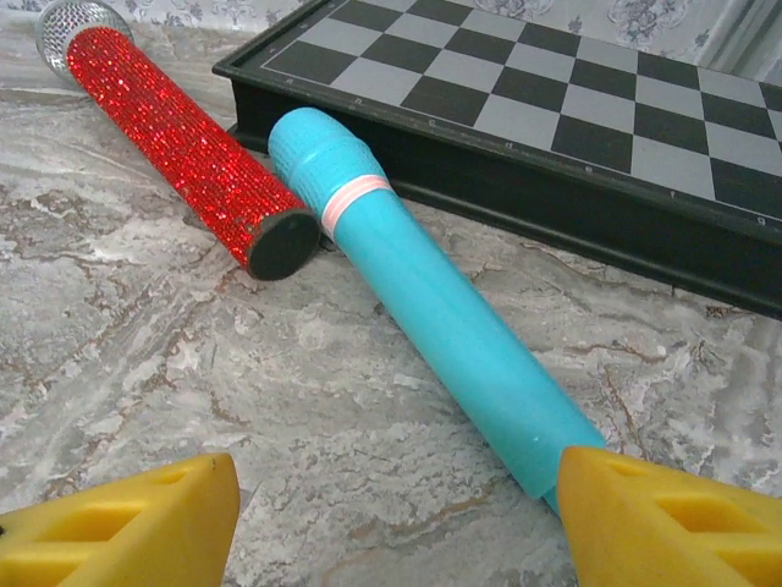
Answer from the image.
### How far do the fingertips need to slide left or right to match up with the chessboard at (x=550, y=110) in cm?
Probably 8.6 centimeters to the right.

### Wrist camera view: which way, up or down, to aim the gripper at the chessboard at (x=550, y=110)?
Go up.

